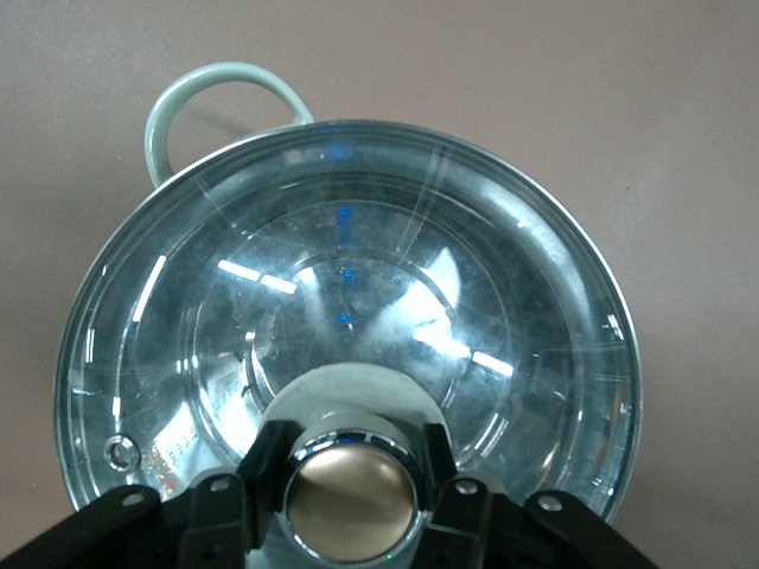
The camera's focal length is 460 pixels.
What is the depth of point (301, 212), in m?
0.209
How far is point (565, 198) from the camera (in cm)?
31.7
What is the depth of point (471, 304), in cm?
23.3
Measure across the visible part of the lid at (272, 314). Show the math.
Actual size ≈ 21.9 cm
Endpoints: (73, 311), (630, 322)
Size in the image = √((630 - 73)² + (322 - 311)²) = 557 px
